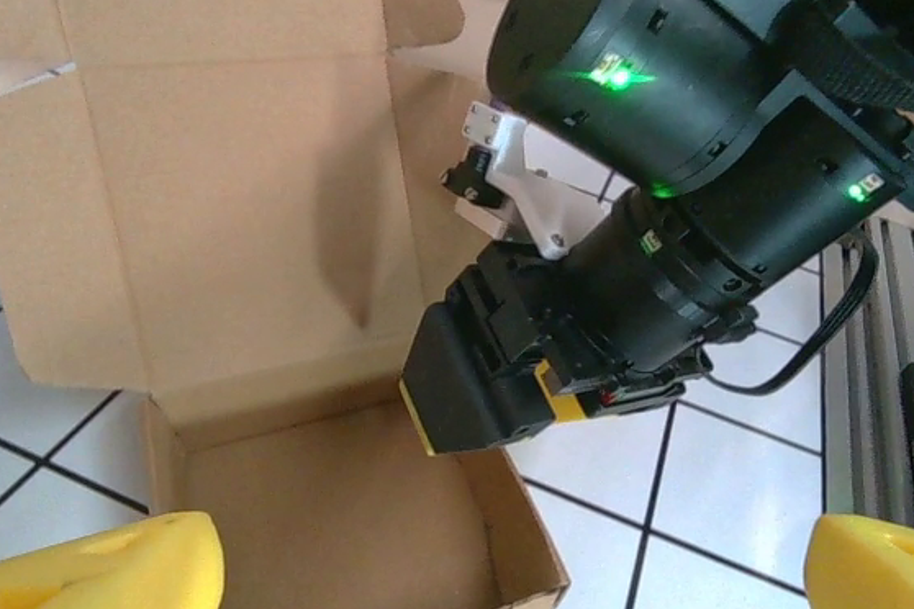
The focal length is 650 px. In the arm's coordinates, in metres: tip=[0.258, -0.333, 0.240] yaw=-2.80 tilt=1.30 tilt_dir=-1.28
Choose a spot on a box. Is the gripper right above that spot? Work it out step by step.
Box: at (310, 554)
Going straight down, the gripper lands: below the picture
Gap right in the picture ≈ -0.061 m
Gap up in the picture ≈ 0.107 m
Picture right, in the arm's axes = (cos(yaw), sin(yaw)) = (cos(-2.80), sin(-2.80)) = (-0.942, -0.335)
Picture up, in the arm's axes = (-sin(yaw), cos(yaw)) = (0.335, -0.942)
Move = gap right × picture right + gap up × picture up = -0.061 × (-0.942, -0.335) + 0.107 × (0.335, -0.942) = (0.093, -0.080) m
Goal = tip + move = (0.258, -0.333) + (0.093, -0.080) = (0.351, -0.413) m
Length of the move = √(0.093² + (-0.080)²) = 0.123 m
Lined up (within 0.02 m)? 0.123 ≥ 0.02, so no
